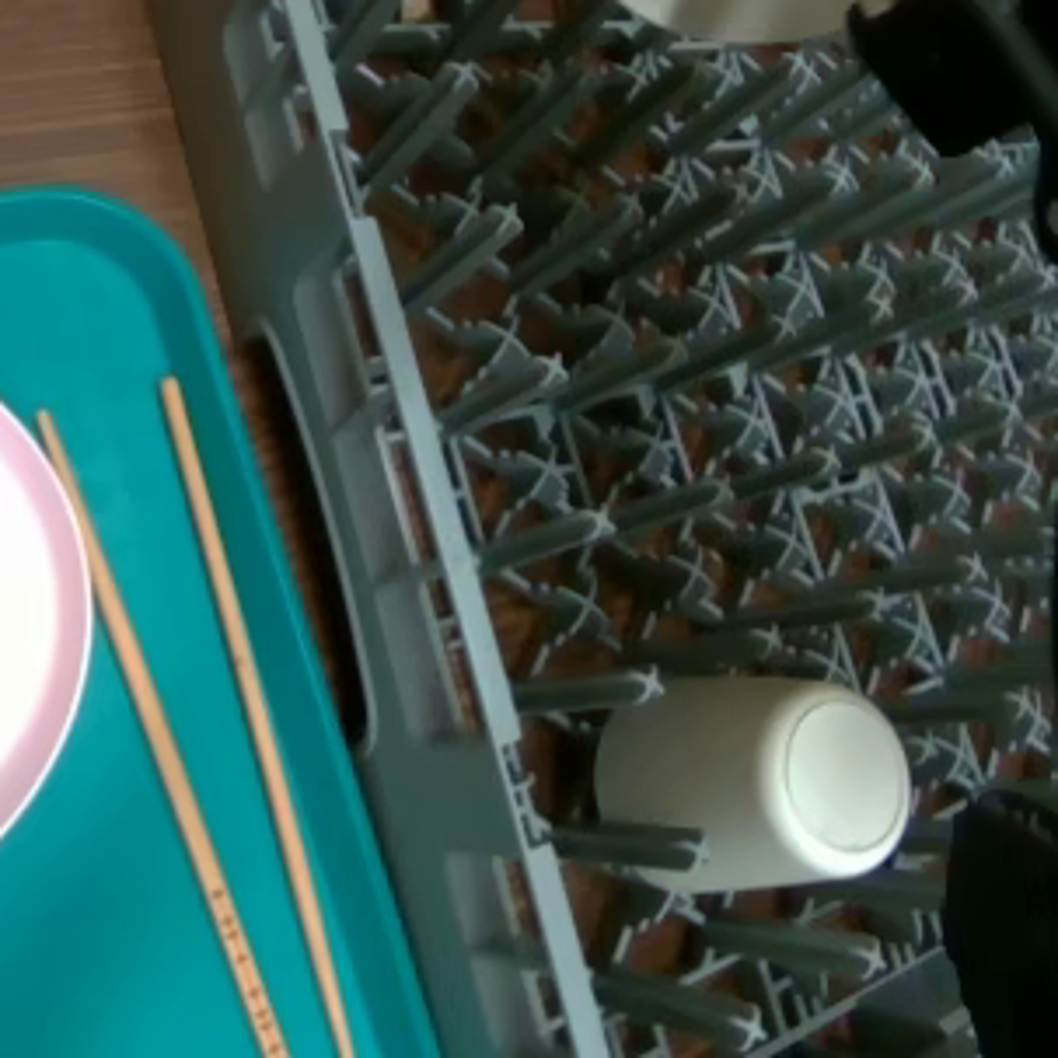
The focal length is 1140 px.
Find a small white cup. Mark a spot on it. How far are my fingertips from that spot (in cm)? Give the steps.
Where the fingertips would meet: pixel (400, 835), depth ≈ 9.5 cm
Small white cup: pixel (752, 759), depth ≈ 34.1 cm
Forward = object depth - fingertip depth = 34.1 - 9.5 = 24.6 cm
Right of the fingertips ≈ 10.3 cm
Down from the fingertips ≈ 6.4 cm
Distance = sqrt(forward^2 + right^2 + down^2) = sqrt(24.6^2 + 10.3^2 + 6.4^2) = 27.4 cm
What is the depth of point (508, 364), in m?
0.436
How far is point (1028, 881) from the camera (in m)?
0.084
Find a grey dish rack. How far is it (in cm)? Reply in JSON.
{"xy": [612, 218], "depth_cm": 45.5}
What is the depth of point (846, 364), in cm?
53.1
